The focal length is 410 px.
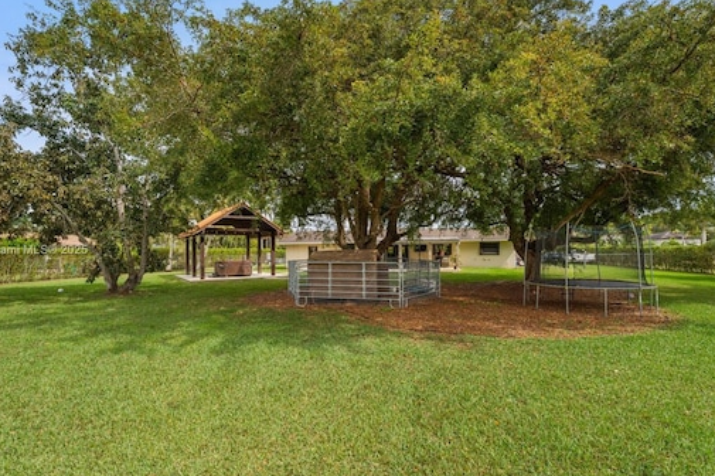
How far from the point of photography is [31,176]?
37.9ft

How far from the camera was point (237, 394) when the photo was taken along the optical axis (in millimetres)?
4532

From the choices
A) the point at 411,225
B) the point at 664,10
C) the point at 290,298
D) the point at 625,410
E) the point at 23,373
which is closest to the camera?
the point at 625,410

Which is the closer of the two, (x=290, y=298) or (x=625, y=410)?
(x=625, y=410)

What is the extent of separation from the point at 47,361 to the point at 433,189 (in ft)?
37.1

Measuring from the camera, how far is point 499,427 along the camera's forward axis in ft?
12.0

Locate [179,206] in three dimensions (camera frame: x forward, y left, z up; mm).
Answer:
(14919, 6456, 1136)

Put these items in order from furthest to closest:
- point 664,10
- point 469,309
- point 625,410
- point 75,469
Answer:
point 469,309 > point 664,10 > point 625,410 > point 75,469

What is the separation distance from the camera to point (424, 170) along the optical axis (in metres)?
9.04

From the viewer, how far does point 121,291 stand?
14753 mm

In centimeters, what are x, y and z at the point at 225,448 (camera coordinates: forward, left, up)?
(339, 110, -177)

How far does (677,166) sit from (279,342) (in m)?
9.91

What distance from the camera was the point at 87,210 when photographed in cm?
1318

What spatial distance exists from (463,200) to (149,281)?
1636 centimetres

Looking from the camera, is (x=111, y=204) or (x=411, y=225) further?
(x=411, y=225)

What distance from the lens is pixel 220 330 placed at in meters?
7.81

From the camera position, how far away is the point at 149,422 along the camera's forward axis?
12.7 ft

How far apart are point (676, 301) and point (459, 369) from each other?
10.0 meters

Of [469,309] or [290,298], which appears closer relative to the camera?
[469,309]

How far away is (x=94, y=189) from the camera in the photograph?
13.0m

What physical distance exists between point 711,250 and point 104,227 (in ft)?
89.5

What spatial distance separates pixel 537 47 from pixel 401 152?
10.9 ft

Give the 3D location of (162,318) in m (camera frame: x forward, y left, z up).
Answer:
(9.41, 4.50, -1.85)
